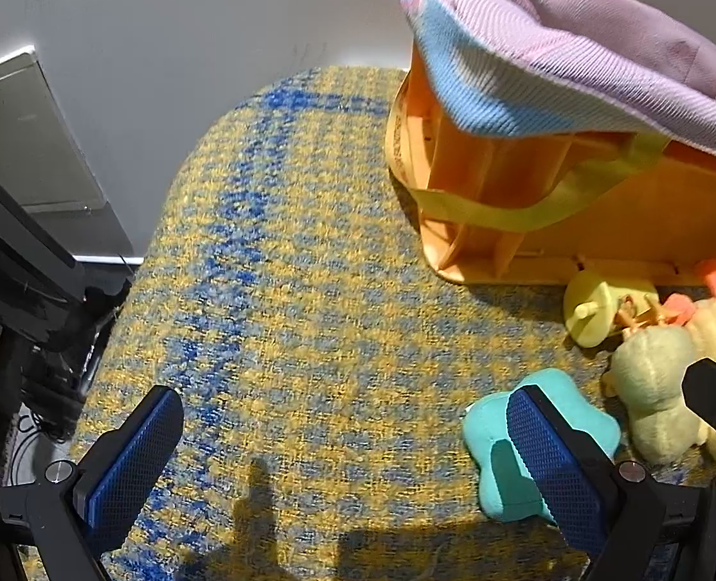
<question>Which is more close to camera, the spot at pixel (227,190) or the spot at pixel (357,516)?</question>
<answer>The closer one is the spot at pixel (357,516).</answer>
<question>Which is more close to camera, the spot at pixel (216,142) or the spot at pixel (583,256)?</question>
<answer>The closer one is the spot at pixel (583,256).</answer>
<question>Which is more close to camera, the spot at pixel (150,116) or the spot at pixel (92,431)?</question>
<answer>The closer one is the spot at pixel (92,431).</answer>
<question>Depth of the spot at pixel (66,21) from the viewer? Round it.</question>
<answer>0.28 m.</answer>
